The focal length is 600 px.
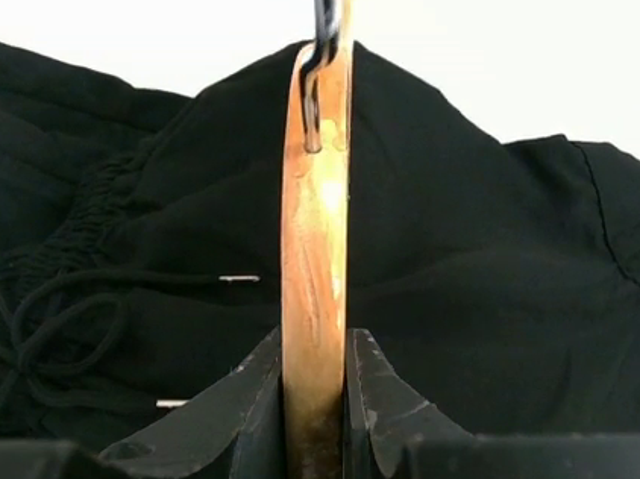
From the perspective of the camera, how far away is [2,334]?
11.71 inches

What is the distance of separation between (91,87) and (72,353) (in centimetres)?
15.8

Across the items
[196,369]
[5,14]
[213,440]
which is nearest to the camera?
[213,440]

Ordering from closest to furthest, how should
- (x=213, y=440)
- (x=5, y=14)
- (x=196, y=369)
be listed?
(x=213, y=440) < (x=196, y=369) < (x=5, y=14)

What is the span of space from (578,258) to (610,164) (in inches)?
3.43

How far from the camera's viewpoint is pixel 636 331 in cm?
31.5

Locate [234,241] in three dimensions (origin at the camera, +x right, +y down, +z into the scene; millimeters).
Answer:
(-43, 2, 308)

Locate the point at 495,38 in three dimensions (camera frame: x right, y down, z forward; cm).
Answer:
(12.6, -14.4, 42.8)

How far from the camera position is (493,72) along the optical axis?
418 millimetres

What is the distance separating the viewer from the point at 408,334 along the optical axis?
0.946ft

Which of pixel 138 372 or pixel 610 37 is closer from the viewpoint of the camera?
pixel 138 372

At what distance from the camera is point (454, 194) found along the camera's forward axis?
320mm

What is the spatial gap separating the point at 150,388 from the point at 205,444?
0.237 meters

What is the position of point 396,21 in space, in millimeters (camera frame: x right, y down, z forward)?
(53, -150, 416)

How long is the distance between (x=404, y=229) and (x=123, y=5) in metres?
0.230

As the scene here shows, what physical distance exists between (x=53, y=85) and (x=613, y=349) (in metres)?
0.346

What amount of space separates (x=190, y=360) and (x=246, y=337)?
0.029 metres

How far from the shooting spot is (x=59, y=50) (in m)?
0.367

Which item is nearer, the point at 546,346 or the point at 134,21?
the point at 546,346

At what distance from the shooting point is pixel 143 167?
343 mm

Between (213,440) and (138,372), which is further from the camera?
(138,372)

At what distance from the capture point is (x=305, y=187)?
9.9 centimetres

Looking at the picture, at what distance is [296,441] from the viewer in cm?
10.4
